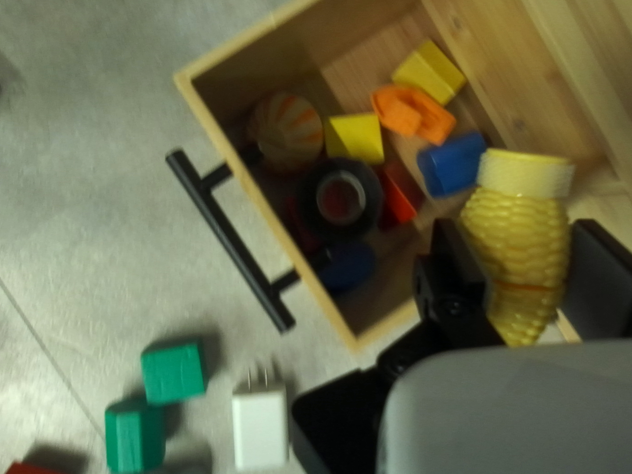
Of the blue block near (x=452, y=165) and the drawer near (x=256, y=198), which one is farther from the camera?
the blue block

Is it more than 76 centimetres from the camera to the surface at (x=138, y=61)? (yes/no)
no

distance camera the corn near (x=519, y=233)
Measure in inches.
5.6 inches

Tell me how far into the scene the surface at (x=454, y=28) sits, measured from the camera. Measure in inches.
12.6 inches

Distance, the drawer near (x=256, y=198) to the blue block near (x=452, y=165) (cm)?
16.5 centimetres

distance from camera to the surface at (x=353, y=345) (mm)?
228 millimetres

